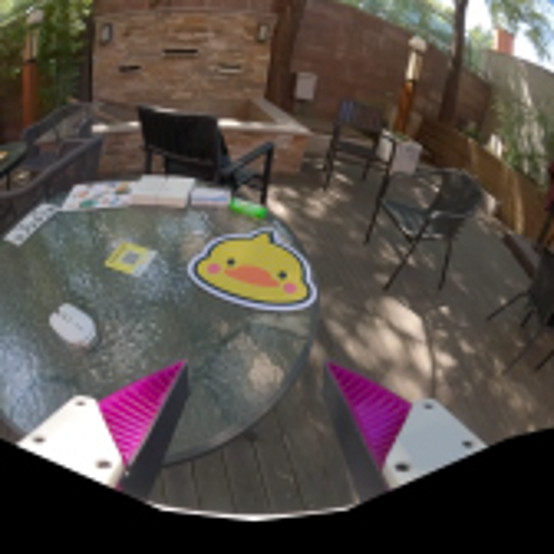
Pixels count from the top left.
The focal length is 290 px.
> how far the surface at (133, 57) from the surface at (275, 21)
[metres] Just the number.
2.09
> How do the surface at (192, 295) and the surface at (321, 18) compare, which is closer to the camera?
surface at (192, 295)
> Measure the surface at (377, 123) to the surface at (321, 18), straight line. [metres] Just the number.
2.49
